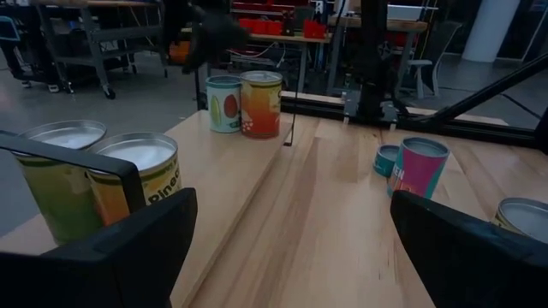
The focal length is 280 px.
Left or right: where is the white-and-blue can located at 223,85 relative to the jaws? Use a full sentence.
Compared with the jaws, the white-and-blue can located at 223,85 is off to the left.

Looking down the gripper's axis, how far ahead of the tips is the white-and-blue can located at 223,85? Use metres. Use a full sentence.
Only counting the approach direction, the white-and-blue can located at 223,85 is forward of the fingertip plane by 0.36 meters.

